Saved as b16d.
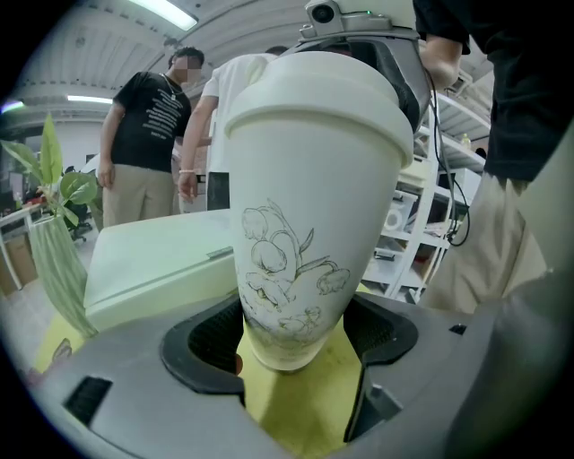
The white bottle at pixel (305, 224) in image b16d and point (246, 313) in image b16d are 8.4 centimetres apart.
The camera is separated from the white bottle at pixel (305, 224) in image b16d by 4.9 centimetres.
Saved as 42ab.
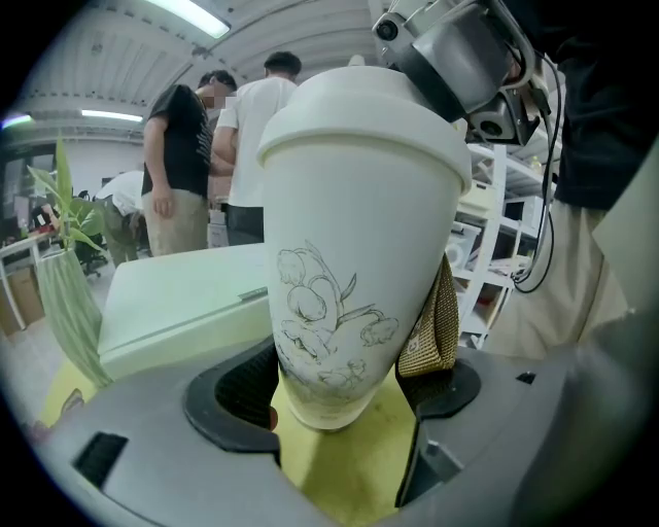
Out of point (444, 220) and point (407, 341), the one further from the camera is point (407, 341).
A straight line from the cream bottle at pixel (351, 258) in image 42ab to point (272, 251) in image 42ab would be 3.9 centimetres long.
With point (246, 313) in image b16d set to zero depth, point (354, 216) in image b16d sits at -3.9 centimetres.
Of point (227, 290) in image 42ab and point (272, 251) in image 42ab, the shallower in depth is point (272, 251) in image 42ab.
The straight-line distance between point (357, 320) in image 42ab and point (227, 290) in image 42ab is 16.9 centimetres.
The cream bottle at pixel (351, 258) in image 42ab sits 5.7 centimetres from the camera.
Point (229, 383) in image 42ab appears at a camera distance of 6.5 centimetres.
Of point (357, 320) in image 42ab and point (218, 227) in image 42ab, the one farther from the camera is point (218, 227) in image 42ab.
